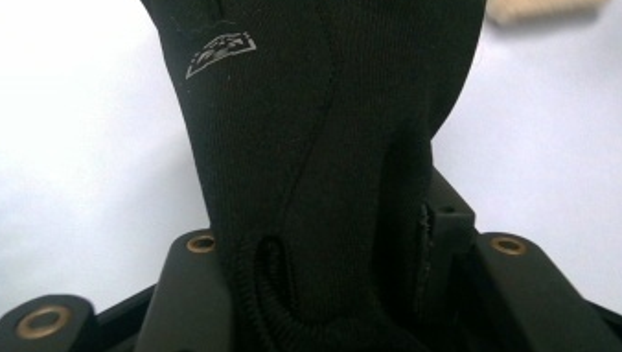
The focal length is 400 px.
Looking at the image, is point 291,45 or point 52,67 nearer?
point 291,45

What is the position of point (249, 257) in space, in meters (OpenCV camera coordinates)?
(-0.010, 0.014, 0.067)

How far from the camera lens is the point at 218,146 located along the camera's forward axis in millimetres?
73

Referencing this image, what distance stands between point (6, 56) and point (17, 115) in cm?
4.0

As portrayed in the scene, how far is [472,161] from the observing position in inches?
7.93

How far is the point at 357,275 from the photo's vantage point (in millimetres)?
71

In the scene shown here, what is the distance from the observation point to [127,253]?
179mm

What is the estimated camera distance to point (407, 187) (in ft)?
0.258

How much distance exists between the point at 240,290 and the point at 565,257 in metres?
0.178

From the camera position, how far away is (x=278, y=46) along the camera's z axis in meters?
0.078

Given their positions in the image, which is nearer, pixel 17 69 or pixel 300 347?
pixel 300 347

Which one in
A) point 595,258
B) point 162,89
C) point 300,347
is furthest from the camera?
point 162,89

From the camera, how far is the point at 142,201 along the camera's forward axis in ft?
0.620

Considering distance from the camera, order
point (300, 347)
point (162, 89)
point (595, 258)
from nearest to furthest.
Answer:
point (300, 347) < point (595, 258) < point (162, 89)

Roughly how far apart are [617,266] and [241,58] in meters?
0.199

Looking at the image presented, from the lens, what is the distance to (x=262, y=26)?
0.262 feet

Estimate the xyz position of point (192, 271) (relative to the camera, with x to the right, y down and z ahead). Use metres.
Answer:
(-0.022, 0.018, 0.072)

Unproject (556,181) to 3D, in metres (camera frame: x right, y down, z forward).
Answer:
(0.122, 0.003, 0.198)

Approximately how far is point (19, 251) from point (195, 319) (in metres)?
0.166

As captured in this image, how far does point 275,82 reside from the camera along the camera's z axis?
7.6 centimetres

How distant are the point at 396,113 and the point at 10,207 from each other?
7.65 inches

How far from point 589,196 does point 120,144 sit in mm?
235

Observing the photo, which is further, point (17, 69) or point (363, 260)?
point (17, 69)
